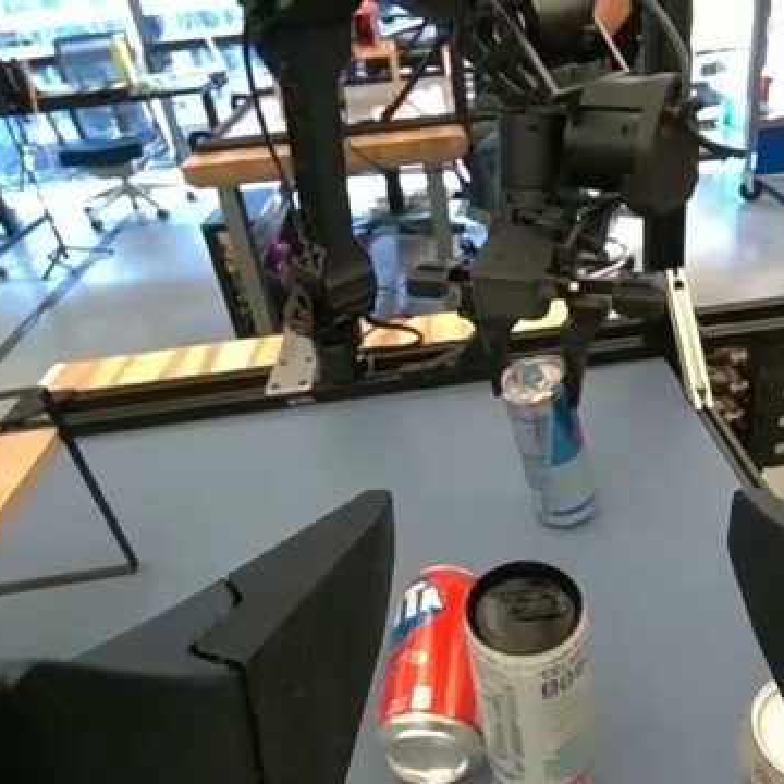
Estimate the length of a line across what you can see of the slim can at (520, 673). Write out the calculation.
Physical size ≈ 4.9 cm
Edge pixels: (476, 676), (586, 670)
Size in pixels = sqrt((586 - 476)^2 + (676 - 670)^2) = 110 px
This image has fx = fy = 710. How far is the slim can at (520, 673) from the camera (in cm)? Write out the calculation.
Distance = focal length * physical size / size in pixels = 710 * 4.9 / 110 = 31.6 cm
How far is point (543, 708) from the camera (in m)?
0.310
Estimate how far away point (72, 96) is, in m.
2.895
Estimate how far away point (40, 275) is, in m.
3.163
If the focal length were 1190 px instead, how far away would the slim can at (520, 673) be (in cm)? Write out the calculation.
Distance = focal length * physical size / size in pixels = 1190 * 4.9 / 110 = 53.0 cm
